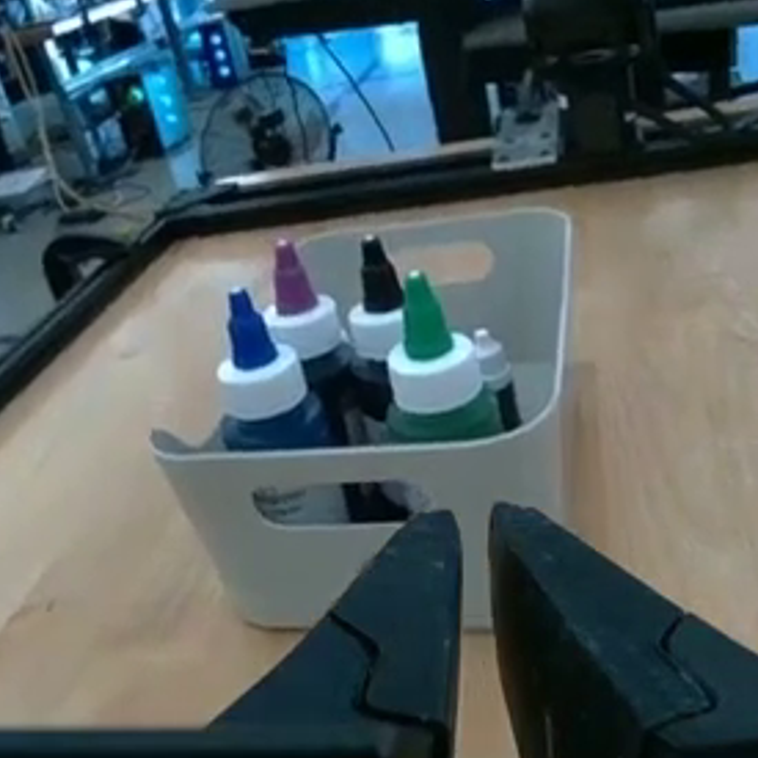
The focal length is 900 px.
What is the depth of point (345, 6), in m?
1.128
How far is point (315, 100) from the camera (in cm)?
337.7
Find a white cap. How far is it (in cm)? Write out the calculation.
Location: (439, 381)
Opposite edges: (393, 384), (477, 367)
Span in pixels = sqrt((477 - 393)^2 + (384 - 367)^2) = 86 px
True span ≈ 2.5 cm
Distance from the camera = focal length * true span / span in pixels = 900 * 2.5 / 86 = 26.2 cm
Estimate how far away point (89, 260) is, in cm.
71.1
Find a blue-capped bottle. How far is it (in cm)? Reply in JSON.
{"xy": [274, 414], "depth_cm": 28.5}
